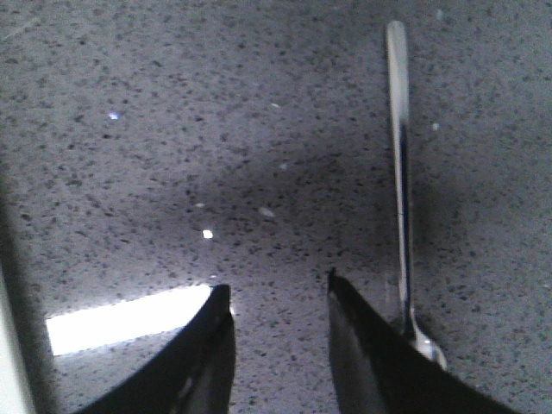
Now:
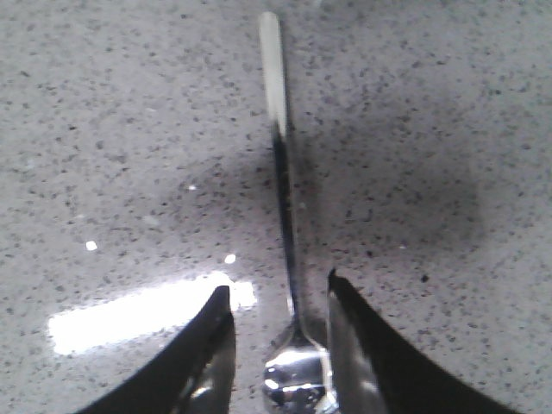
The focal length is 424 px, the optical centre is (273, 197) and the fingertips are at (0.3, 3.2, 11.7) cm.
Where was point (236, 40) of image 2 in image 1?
[362, 45]
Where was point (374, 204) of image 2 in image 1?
[481, 207]
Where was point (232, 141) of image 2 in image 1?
[350, 140]
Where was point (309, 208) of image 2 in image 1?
[417, 207]
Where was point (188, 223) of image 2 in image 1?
[302, 217]
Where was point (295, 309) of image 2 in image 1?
[407, 304]
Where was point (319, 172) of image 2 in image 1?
[430, 174]
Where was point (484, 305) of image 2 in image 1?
out of view
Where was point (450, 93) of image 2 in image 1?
out of view
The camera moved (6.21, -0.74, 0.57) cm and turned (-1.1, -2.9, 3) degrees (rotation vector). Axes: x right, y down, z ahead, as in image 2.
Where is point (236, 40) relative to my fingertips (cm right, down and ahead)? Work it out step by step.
Same point in image 1: (362, 45)
Lens distortion: small
Corrected for the turn = (362, 45) rotated by (1.1, 2.9, -3) degrees = (377, 29)
Disparity in x = 377 − 236 = 141 px
Pixels from centre = 377 − 273 = 104 px
Depth = (focal length × move right − pixels from centre × move ahead) / disparity = (424 × 6.21 − 104 × 0.57) / 141 = (2633.04 − 59.28) / 141 = 2573.76 / 141 = 18.3 cm
Right of the camera = (x − centre x) × depth / focal length = (236 − 273) × 18.3 / 424 = -1.6 cm
Down from the camera = (y − centre y) × depth / focal length = (40 − 197) × 18.3 / 424 = -6.8 cm
From the fingertips = (right, down, depth) − fingertips = (-1.6, -6.8, 18.3) − (0.3, 3.2, 11.7) = (-1.9, -10.0, 6.6) cm
Would the fingertips close on that exact spot? no
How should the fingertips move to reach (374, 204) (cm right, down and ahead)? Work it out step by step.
Same point in image 1: (481, 207)
Lens distortion: small
Corrected for the turn = (481, 207) rotated by (1.1, 2.9, -3) degrees = (508, 187)
Disparity in x = 508 − 374 = 134 px
Pixels from centre = 508 − 273 = 235 px
Depth = (focal length × move right − pixels from centre × move ahead) / disparity = (424 × 6.21 − 235 × 0.57) / 134 = (2633.04 − 133.95) / 134 = 2499.09 / 134 = 18.6 cm
Right of the camera = (x − centre x) × depth / focal length = (374 − 273) × 18.6 / 424 = 4.4 cm
Down from the camera = (y − centre y) × depth / focal length = (204 − 197) × 18.6 / 424 = 0.3 cm
From the fingertips = (right, down, depth) − fingertips = (4.4, 0.3, 18.6) − (0.3, 3.2, 11.7) = (4.1, -2.9, 6.9) cm
Would the fingertips close on that exact spot? no
